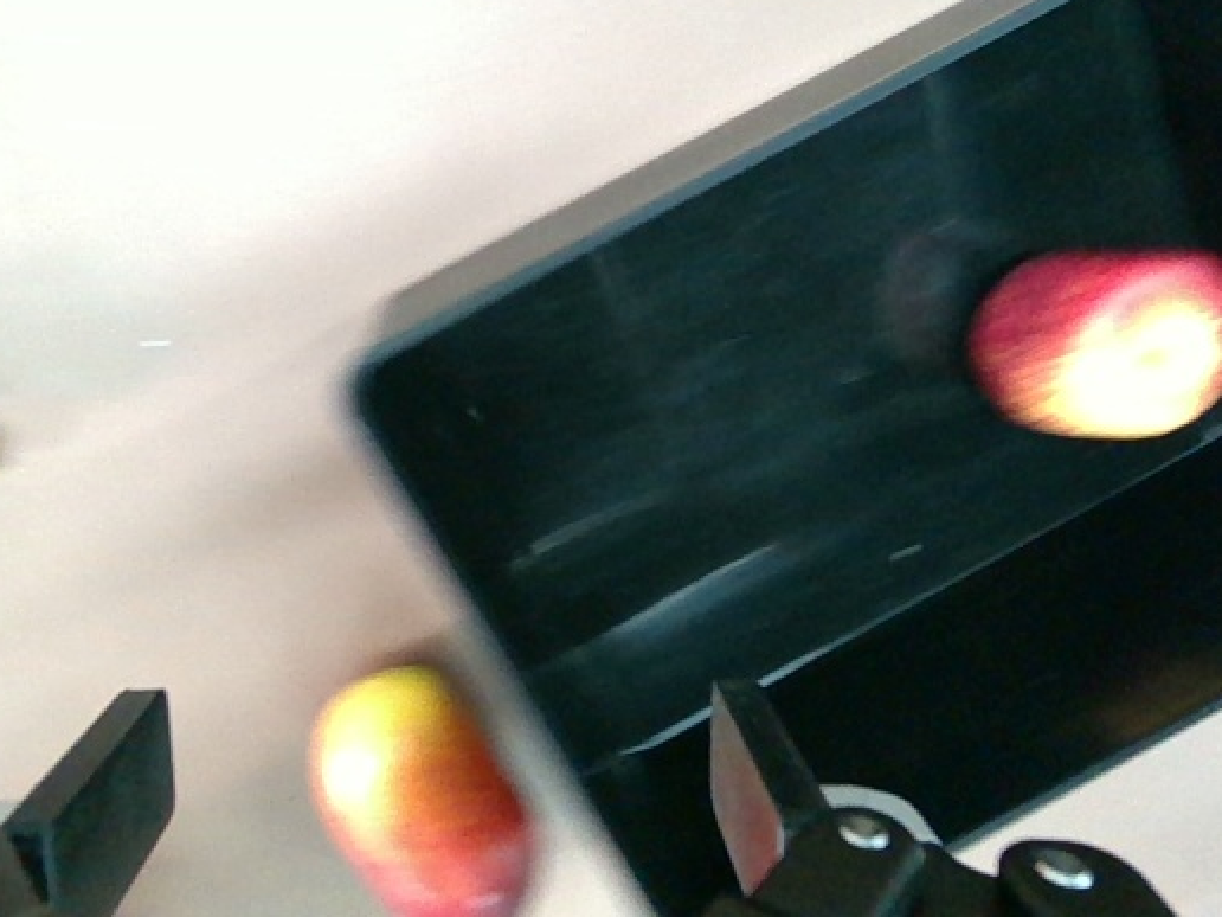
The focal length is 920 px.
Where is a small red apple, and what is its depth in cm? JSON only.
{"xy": [1095, 347], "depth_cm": 30.1}
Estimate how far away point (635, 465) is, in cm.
35.5
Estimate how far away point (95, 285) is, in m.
0.308
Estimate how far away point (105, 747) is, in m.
0.128
